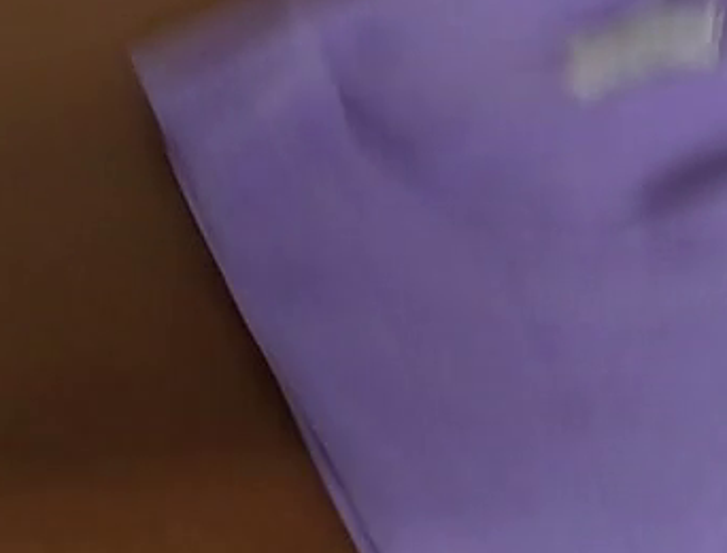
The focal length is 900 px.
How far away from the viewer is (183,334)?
0.212 metres

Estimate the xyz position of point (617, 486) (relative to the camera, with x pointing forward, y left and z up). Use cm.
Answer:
(20.5, -6.1, -5.0)

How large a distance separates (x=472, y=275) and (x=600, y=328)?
34 millimetres

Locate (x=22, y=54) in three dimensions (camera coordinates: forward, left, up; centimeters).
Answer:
(23.2, 9.6, 6.4)

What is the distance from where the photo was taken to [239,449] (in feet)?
0.673

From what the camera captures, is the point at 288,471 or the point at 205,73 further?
the point at 205,73

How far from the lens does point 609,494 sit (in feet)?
0.672

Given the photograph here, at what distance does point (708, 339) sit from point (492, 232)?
0.203 feet

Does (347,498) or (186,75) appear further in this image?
(186,75)

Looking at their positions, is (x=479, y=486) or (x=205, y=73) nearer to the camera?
(x=479, y=486)

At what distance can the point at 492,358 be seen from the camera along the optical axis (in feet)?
0.694

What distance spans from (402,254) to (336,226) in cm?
1.7

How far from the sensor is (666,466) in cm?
20.7

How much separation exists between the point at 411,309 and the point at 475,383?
0.91 inches

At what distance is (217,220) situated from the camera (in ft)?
0.707

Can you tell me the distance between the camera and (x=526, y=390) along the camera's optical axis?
21.0 cm

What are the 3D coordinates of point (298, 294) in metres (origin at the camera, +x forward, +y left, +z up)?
(0.213, 0.015, -0.004)

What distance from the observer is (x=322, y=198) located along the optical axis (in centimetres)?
21.5

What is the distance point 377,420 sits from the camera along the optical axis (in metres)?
0.207

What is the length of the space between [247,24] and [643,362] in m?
0.137

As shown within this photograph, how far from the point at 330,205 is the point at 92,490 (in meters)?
0.088
